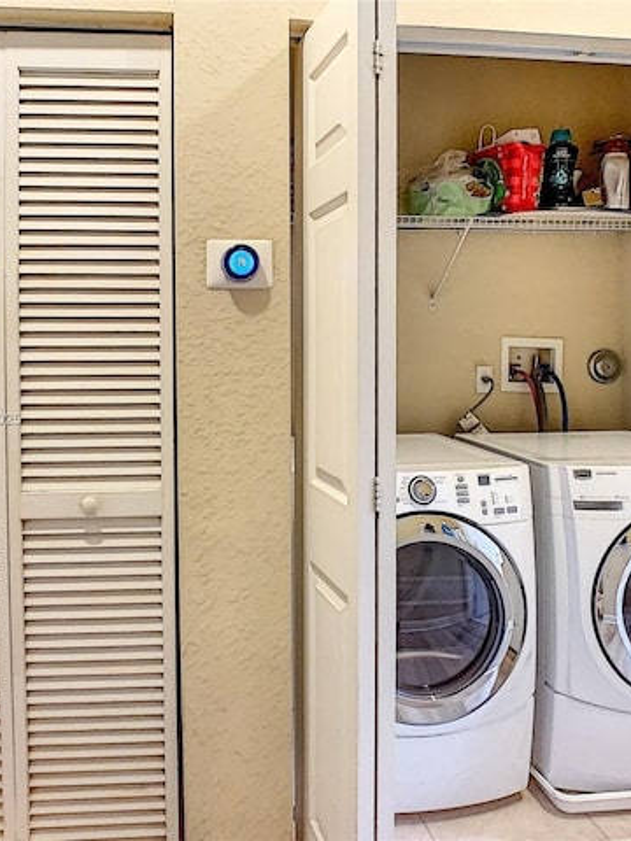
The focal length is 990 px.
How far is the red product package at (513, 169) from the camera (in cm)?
285.2
